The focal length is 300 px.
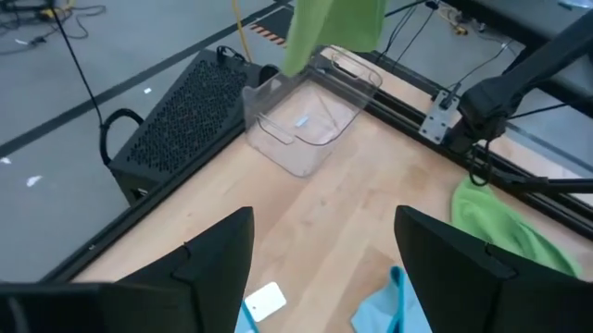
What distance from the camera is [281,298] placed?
41.3cm

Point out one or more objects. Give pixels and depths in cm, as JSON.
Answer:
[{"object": "black perforated box", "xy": [177, 111], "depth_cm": 93.1}]

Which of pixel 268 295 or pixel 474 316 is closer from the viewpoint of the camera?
pixel 474 316

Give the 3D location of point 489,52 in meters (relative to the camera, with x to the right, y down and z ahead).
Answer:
(1.803, -1.110, 2.803)

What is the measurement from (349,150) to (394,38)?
242.8 cm

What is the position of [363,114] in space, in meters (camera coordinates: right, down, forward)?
(0.145, -0.124, 0.670)

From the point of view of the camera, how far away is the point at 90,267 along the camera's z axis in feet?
1.27

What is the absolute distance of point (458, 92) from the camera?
2344mm

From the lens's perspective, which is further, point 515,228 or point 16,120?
point 16,120

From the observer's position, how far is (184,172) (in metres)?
0.48

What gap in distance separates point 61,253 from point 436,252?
1444 mm

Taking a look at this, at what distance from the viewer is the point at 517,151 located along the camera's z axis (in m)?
0.69

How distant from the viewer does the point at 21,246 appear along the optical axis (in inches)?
44.26

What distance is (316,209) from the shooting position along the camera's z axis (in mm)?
506

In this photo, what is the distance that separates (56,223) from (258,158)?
1.14 metres

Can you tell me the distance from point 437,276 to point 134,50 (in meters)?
2.25

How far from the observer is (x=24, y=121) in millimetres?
1445

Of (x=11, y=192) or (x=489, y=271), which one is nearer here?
(x=489, y=271)
